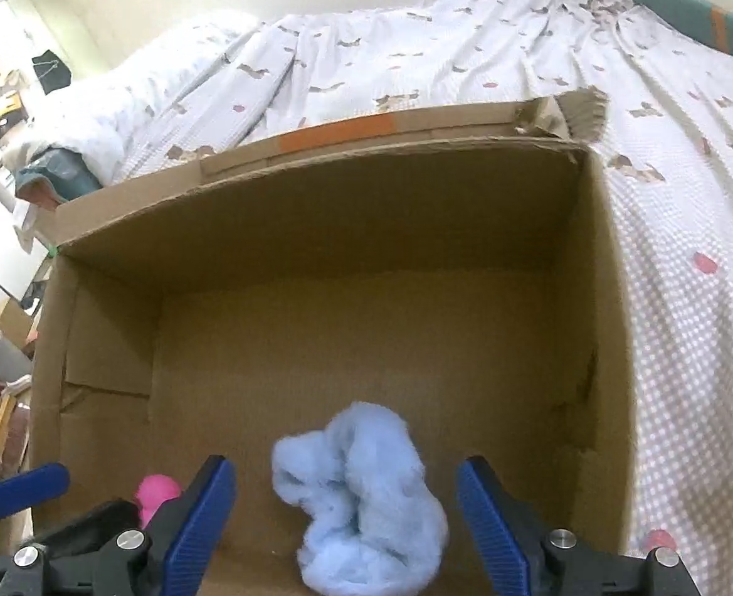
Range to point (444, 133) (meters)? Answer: 0.285
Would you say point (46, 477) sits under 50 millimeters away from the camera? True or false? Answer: false
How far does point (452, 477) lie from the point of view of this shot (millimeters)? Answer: 179
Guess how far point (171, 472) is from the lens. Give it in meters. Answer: 0.224
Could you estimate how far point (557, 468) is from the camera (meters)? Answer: 0.159
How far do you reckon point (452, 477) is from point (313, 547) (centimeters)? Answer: 7.8
